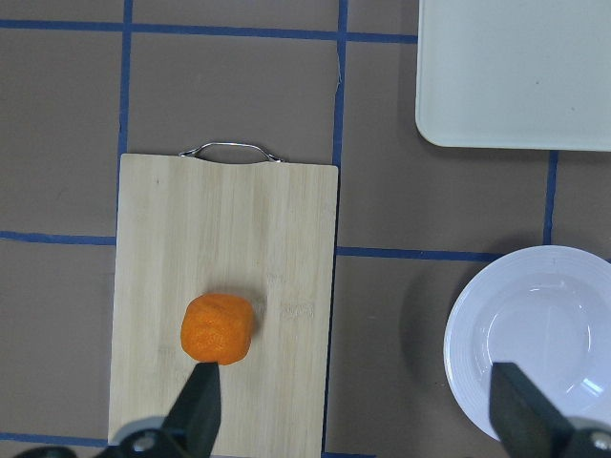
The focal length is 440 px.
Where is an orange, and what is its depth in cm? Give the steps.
Location: (220, 320)
Edges: (183, 323), (251, 333)
Span in the image = sqrt((251 - 183)^2 + (333 - 323)^2) = 69 px
True span ≈ 6.8 cm
Depth = focal length * true span / span in the image = 440 * 6.8 / 69 = 43.4 cm
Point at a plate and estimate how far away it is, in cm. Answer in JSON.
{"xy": [536, 310], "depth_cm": 48.9}
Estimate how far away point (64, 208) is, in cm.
50.4
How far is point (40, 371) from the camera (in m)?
0.512
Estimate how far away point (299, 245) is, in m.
0.491
